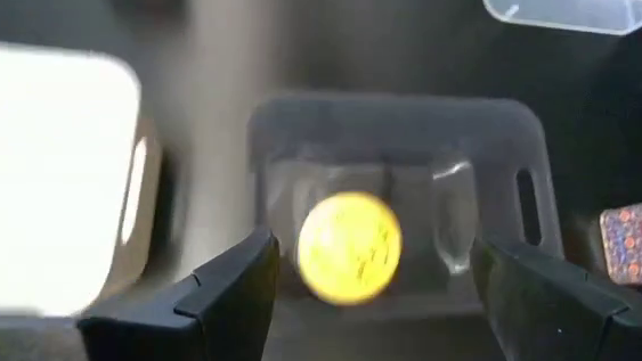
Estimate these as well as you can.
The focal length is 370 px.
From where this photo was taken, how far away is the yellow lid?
17.7 cm

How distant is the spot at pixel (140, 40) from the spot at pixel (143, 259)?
18.5 cm

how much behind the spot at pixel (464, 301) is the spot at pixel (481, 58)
6.1 cm

